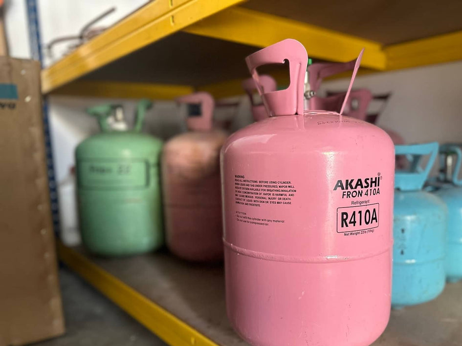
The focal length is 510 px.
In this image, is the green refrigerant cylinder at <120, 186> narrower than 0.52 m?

Yes.

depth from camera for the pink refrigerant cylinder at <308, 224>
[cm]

74.7 cm.

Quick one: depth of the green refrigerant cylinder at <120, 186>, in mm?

1342 mm.

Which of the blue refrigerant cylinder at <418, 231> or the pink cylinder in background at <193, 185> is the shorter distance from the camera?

The blue refrigerant cylinder.

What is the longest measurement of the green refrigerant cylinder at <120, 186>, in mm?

401 mm.

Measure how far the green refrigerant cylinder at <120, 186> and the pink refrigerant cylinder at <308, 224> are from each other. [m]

0.744 m.

